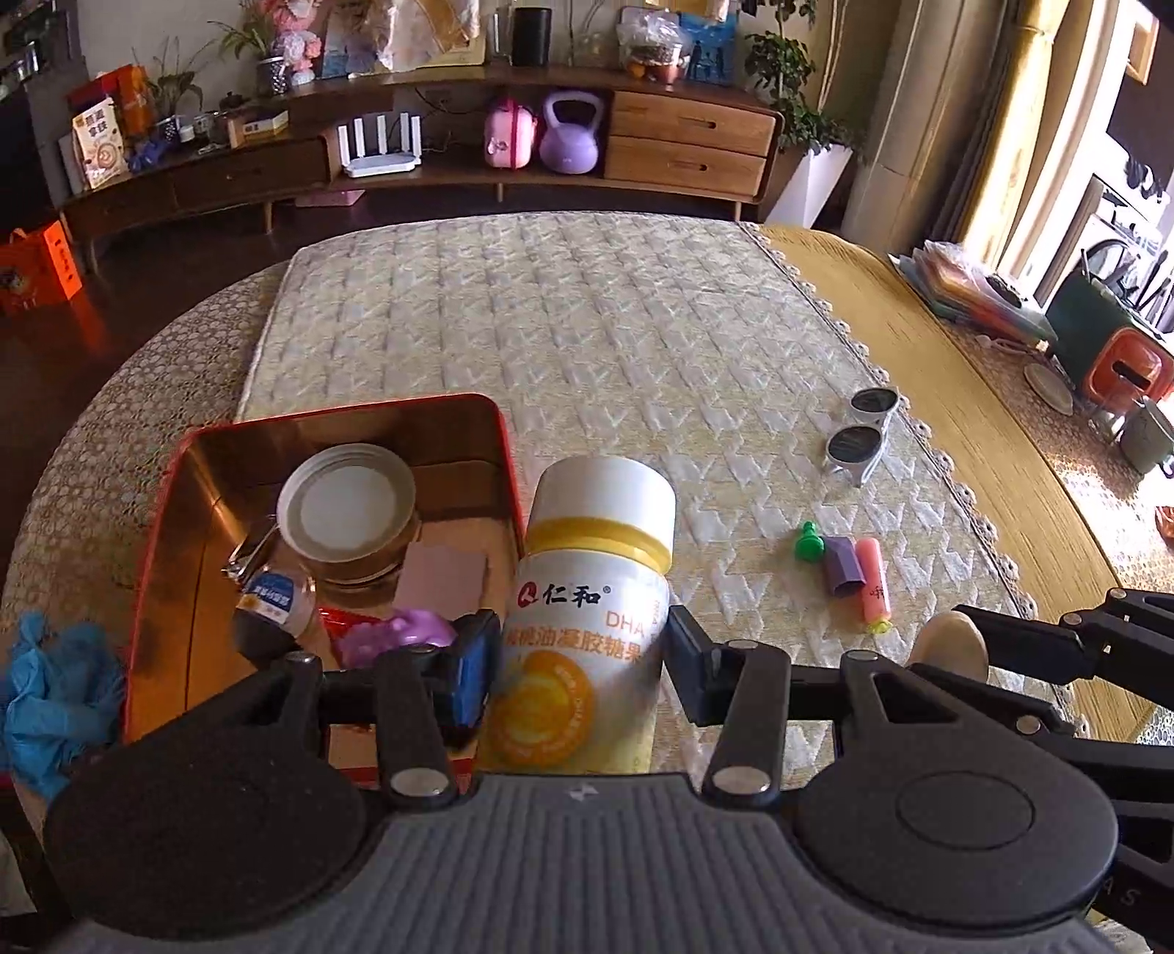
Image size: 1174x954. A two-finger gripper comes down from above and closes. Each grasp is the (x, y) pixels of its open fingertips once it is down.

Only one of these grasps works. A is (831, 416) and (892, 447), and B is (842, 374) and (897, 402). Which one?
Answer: A

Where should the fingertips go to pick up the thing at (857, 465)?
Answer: [[824, 410], [903, 456]]

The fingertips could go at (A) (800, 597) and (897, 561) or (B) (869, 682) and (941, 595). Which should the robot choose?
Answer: A

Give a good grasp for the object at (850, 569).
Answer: [[802, 609], [880, 531]]

